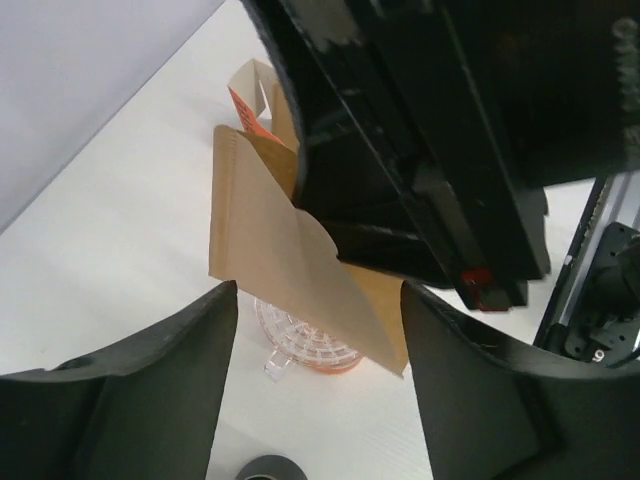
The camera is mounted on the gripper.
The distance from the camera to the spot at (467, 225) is 8.5 cm.
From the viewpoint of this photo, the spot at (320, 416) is 44.9 cm away.
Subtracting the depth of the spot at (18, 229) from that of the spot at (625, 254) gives -14.9 cm.
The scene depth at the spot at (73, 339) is 49.4 cm.
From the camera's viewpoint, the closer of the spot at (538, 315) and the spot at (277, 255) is the spot at (277, 255).
